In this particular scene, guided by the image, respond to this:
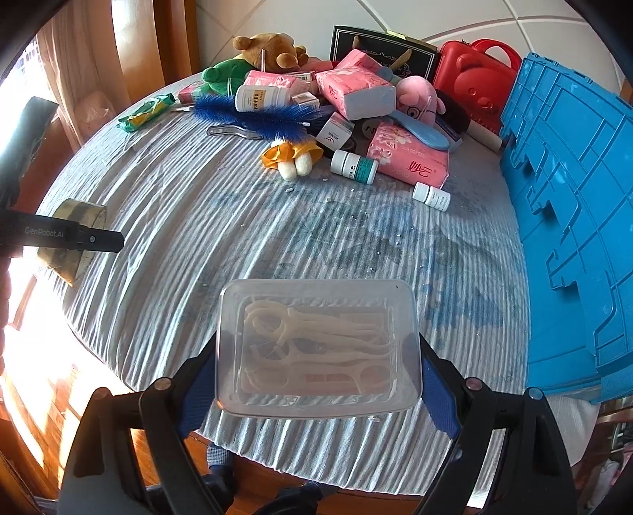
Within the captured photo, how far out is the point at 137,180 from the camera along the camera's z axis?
29.5 cm

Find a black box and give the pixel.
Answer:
(380,52)

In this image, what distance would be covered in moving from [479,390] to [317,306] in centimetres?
7.2

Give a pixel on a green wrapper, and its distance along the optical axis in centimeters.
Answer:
(146, 113), 37.6 centimeters

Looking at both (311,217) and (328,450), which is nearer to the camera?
(328,450)

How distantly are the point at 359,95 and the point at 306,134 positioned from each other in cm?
9.4

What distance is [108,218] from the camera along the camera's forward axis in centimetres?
25.5

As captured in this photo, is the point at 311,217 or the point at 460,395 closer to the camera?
the point at 460,395

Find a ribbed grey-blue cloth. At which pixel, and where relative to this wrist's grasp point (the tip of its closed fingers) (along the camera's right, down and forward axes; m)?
(277, 238), offset (-0.042, -0.069, 0.127)

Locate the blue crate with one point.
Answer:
(574, 206)

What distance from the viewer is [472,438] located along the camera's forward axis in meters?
0.044

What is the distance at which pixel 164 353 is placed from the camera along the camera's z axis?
187 millimetres

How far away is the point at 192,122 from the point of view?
38.5cm

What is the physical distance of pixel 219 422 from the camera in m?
0.165

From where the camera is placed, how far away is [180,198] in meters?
0.279

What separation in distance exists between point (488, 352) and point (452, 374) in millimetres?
204

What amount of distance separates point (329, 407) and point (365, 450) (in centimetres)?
13.5

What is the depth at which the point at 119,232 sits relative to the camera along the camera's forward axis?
16.5 centimetres

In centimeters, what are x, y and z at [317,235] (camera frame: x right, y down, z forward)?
(0.1, -3.6, 26.6)

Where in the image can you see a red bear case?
(475,83)

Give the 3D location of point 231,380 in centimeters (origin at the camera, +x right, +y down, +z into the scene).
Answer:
(-3.4, 4.5, 8.6)

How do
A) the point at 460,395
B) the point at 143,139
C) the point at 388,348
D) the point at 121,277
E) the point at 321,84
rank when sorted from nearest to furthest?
the point at 460,395, the point at 388,348, the point at 121,277, the point at 321,84, the point at 143,139
